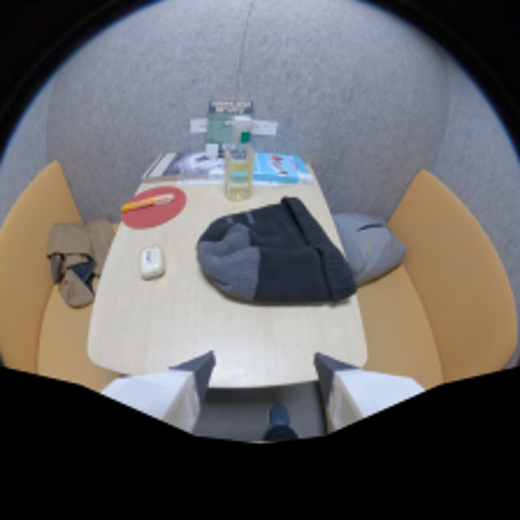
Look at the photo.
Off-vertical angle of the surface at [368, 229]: 87°
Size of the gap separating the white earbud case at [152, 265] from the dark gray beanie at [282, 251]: 66 millimeters
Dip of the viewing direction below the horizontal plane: 49°
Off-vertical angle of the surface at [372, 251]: 57°
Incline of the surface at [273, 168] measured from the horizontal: 1°
